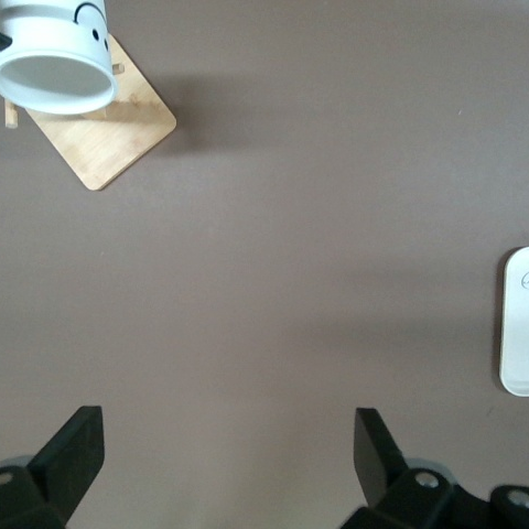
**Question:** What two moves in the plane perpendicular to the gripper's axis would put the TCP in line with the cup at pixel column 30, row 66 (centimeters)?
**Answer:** left 16.5 centimeters / up 20.4 centimeters

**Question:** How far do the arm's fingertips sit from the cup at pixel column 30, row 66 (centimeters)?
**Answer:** approx. 32.0 centimeters

